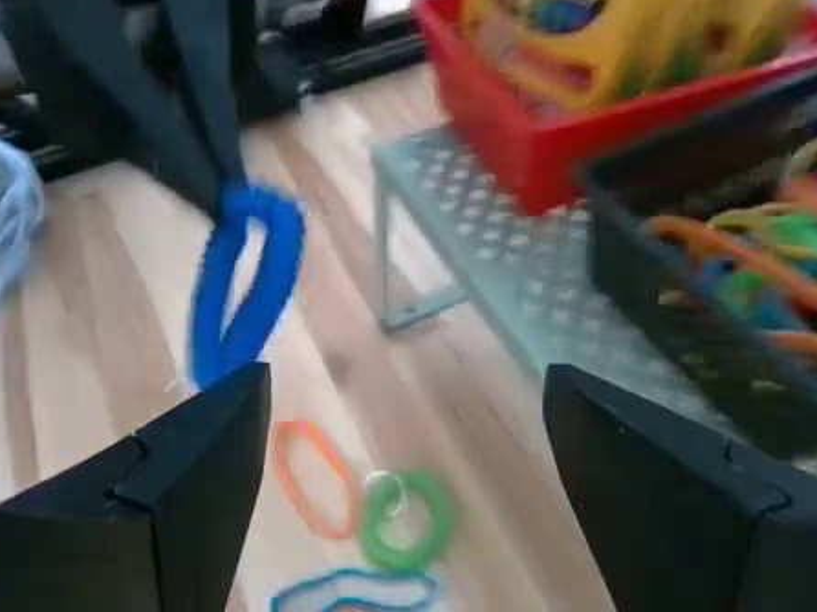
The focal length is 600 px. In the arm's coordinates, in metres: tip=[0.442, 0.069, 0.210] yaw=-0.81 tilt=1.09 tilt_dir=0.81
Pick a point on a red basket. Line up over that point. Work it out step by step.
Red basket: at (532, 151)
Going straight down, the gripper lands: below the picture
Gap right in the picture: about 0.051 m
Gap up in the picture: about 0.121 m
Picture right, in the arm's axes = (cos(yaw), sin(yaw)) = (cos(-0.81), sin(-0.81)) = (0.689, -0.724)
Picture up, in the arm's axes = (-sin(yaw), cos(yaw)) = (0.724, 0.689)
Move = gap right * picture right + gap up * picture up = 0.051 * (0.689, -0.724) + 0.121 * (0.724, 0.689) = (0.123, 0.046) m
New position = tip + move = (0.442, 0.069) + (0.123, 0.046) = (0.565, 0.115) m
Distance to move = sqrt(0.123^2 + 0.046^2) = 0.131 m
Lined up before the move (within 0.02 m)? 0.131 >= 0.02, so no
